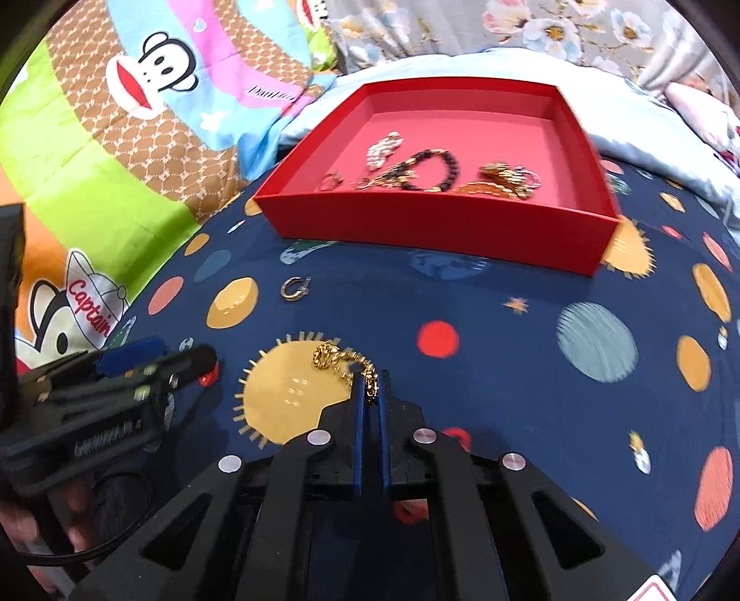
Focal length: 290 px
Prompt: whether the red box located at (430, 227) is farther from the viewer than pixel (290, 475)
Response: yes

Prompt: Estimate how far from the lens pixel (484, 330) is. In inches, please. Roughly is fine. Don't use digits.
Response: five inches

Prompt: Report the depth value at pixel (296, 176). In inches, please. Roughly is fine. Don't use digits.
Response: nine inches

